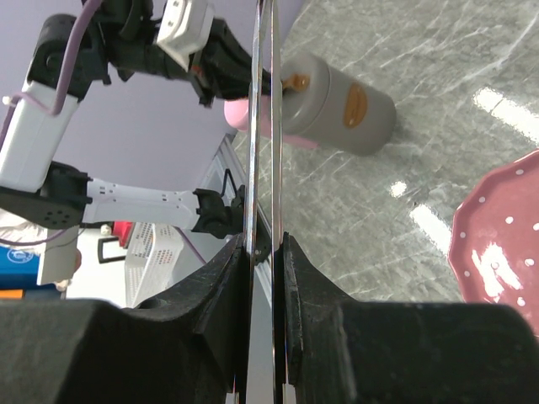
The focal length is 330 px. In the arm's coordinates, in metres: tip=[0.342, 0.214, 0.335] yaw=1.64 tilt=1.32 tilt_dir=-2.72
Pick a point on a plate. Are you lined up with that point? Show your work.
Plate: pixel (493, 256)
Going straight down, the gripper lands at: (520, 268)
Offset right in the image ≈ -0.022 m
Offset up in the image ≈ 0.015 m
Image right, in the arm's axes = (cos(yaw), sin(yaw)) = (cos(1.64), sin(1.64)) = (-0.069, 0.998)
Image up, in the arm's axes = (-sin(yaw), cos(yaw)) = (-0.998, -0.069)
Move = offset right × image right + offset up × image up = -0.022 × (-0.069, 0.998) + 0.015 × (-0.998, -0.069) = (-0.013, -0.023) m
New position = tip + move = (0.342, 0.214) + (-0.013, -0.023) = (0.329, 0.191) m
Distance to move = √((-0.013)² + (-0.023)²) = 0.026 m
Lined up (within 0.02 m)? 0.026 ≥ 0.02, so no
